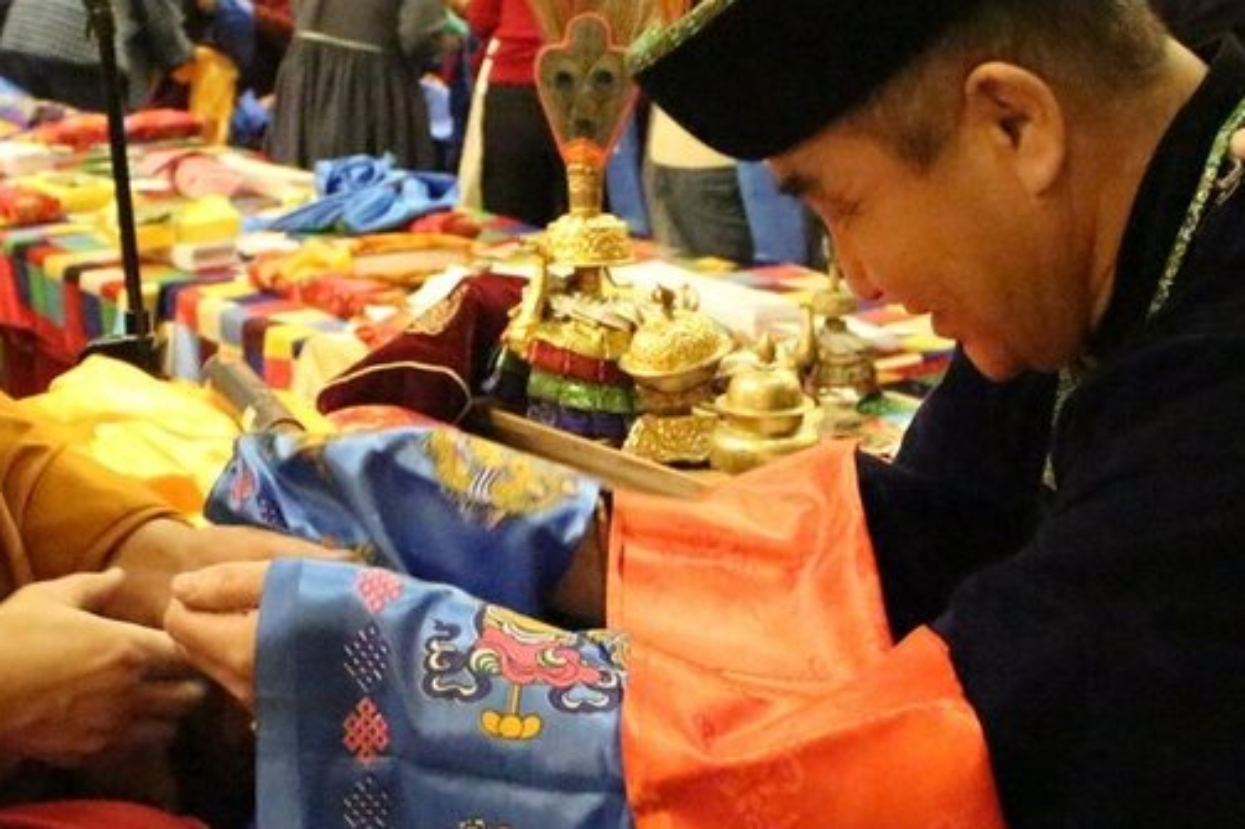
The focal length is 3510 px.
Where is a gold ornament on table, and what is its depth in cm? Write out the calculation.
Pixel: (577, 248)
Edge pixels: (577, 431), (582, 11)
Apparent span = √((582 − 577)² + (431 − 11)²) = 420 px
Physical span ≈ 35.7 cm
Distance from the camera = focal length × physical span ÷ apparent span = 3510 × 35.7 ÷ 420 = 298.4 cm
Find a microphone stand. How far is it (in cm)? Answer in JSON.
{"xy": [107, 55], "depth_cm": 323.2}
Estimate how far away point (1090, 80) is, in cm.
186.8
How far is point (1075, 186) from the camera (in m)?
1.875
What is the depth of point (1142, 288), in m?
1.877
